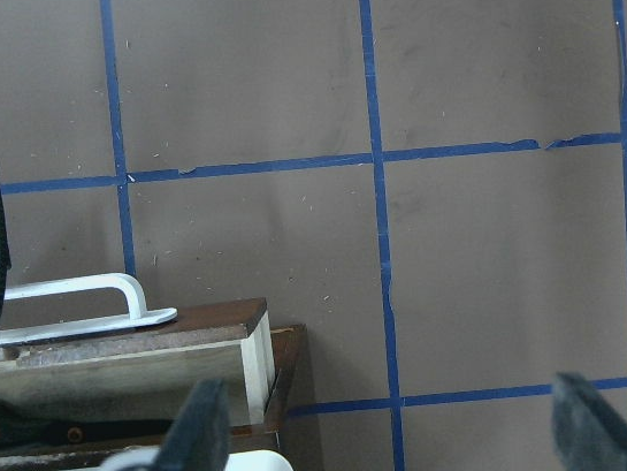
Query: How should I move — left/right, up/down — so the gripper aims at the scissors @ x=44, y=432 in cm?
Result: left: 21.1 centimetres; down: 11.5 centimetres
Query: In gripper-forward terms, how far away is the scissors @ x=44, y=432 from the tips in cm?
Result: 17.3 centimetres
